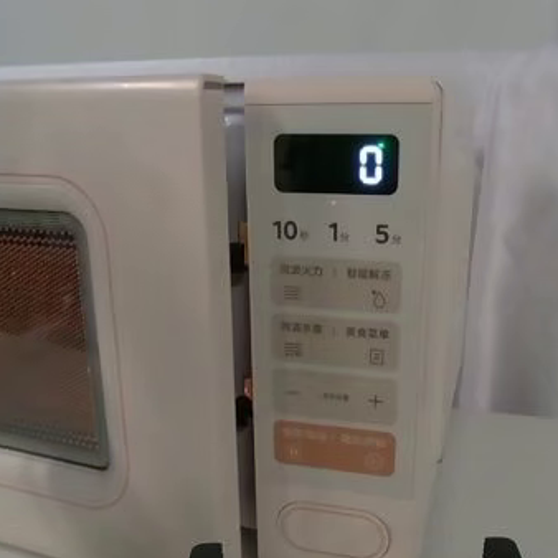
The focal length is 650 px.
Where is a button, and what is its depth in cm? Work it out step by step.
Location: (317, 529)
Edges: (277, 521), (388, 539)
Span in the image = √((388 - 277)² + (539 - 521)²) = 112 px
Real span ≈ 5.7 cm
Distance from the camera = focal length × real span / span in the image = 650 × 5.7 / 112 = 33.1 cm
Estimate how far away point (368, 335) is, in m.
0.29
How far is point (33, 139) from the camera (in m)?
0.25
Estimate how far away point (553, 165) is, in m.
0.58
